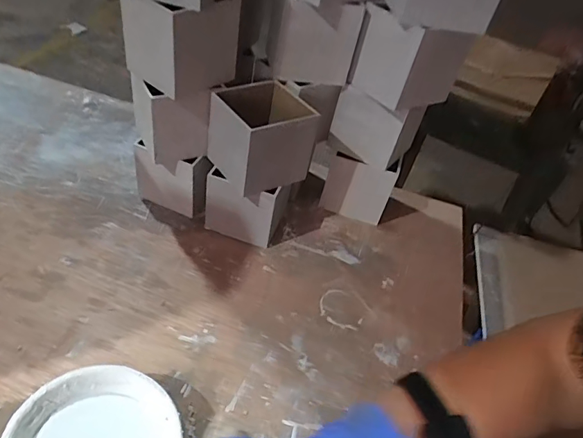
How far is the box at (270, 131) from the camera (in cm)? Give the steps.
Edges: (258, 81), (257, 195)
True size ≈ 16.7 cm
Apparent size = sqrt((258 - 257)^2 + (195 - 81)^2) = 114 px
Focal length ≈ 440 px
Depth = focal length * true size / apparent size = 440 * 16.7 / 114 = 64.5 cm
